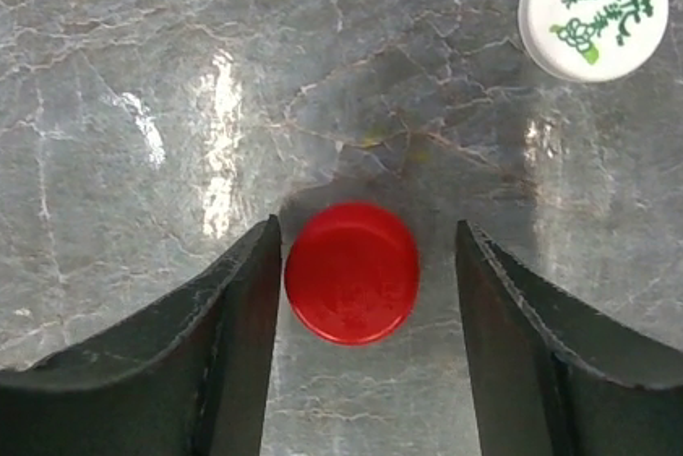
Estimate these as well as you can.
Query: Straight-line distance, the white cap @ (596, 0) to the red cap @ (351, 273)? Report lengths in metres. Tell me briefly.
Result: Going straight from the white cap @ (596, 0) to the red cap @ (351, 273) covers 0.08 metres.
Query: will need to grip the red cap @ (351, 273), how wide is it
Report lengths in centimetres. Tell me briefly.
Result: The span of the red cap @ (351, 273) from edge to edge is 3 centimetres.
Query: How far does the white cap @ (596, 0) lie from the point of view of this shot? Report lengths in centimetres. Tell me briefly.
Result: The camera is separated from the white cap @ (596, 0) by 13 centimetres.
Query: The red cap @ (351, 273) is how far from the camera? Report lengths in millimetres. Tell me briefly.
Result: The red cap @ (351, 273) lies at roughly 143 millimetres from the camera.
